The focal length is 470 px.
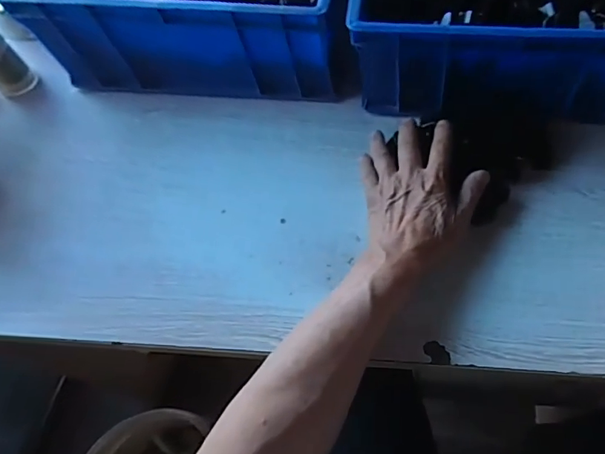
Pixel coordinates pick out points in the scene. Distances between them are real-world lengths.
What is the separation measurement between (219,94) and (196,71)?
37 mm

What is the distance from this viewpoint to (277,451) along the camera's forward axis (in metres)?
0.323

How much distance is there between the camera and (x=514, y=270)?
43.1 cm

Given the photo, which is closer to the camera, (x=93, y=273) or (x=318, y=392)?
(x=318, y=392)

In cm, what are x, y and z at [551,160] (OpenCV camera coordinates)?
(27.4, -7.3, 46.9)

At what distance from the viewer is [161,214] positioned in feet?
1.798

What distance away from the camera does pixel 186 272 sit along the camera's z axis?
0.507 metres

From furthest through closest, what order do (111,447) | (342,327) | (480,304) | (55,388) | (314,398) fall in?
(55,388), (111,447), (480,304), (342,327), (314,398)

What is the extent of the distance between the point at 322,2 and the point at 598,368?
43.5cm

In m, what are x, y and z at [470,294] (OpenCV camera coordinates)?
(0.165, 0.066, 0.428)

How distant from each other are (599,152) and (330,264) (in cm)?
33.2

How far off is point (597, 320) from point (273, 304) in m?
0.314

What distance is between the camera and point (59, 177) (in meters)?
0.611

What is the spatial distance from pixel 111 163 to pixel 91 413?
33.81 inches

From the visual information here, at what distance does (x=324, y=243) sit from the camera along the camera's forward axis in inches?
19.35

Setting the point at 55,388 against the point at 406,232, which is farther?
the point at 55,388

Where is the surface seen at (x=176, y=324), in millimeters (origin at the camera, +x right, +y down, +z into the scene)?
(-114, 95, 480)

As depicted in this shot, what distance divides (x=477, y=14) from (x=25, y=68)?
1.807 ft

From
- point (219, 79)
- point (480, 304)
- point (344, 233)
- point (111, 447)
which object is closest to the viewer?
point (480, 304)

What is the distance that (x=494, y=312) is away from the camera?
1.373ft

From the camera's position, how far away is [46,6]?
0.539 meters

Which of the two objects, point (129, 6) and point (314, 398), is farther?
point (129, 6)

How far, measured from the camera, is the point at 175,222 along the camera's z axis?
54.0 cm
